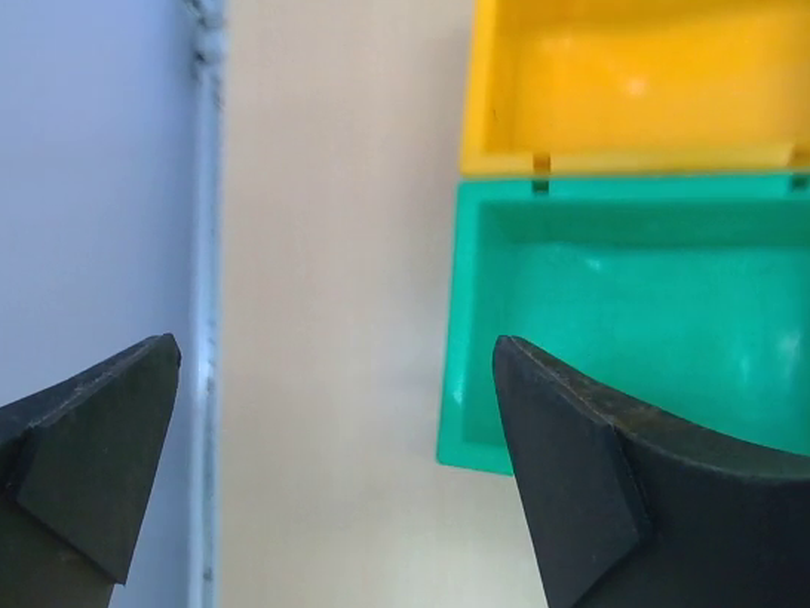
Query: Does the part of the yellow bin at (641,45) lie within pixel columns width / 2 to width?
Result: yes
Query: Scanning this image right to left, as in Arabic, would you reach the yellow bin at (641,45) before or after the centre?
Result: before
